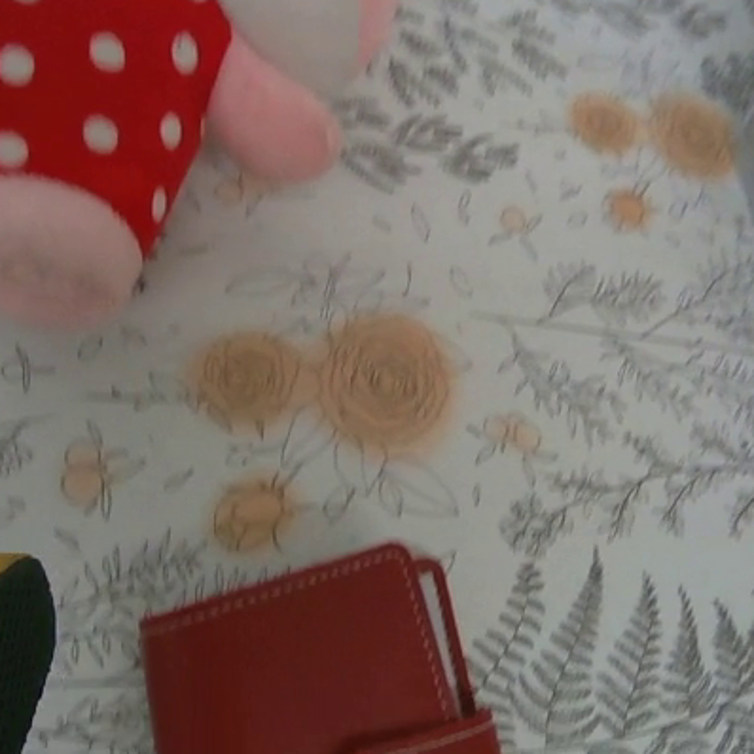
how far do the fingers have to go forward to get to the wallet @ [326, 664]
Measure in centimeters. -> approximately 5.5 centimeters
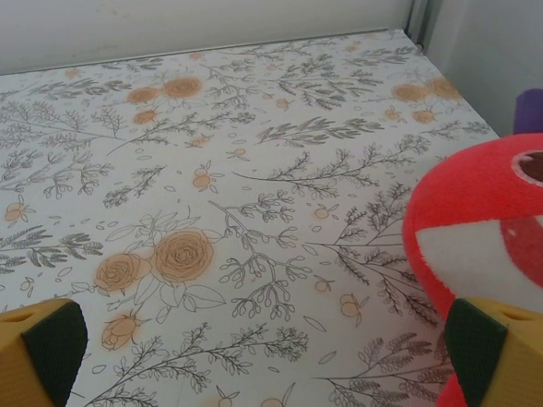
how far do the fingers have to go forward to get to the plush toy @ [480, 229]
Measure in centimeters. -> approximately 5.3 centimeters
